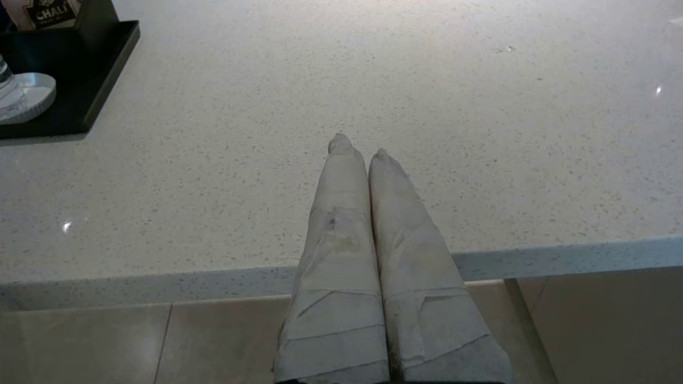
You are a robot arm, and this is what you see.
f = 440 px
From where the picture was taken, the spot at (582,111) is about 46.3 cm away.
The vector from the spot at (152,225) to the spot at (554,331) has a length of 100.9 cm.
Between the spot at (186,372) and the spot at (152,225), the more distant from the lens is the spot at (186,372).
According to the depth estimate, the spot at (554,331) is 105.9 cm from the camera.
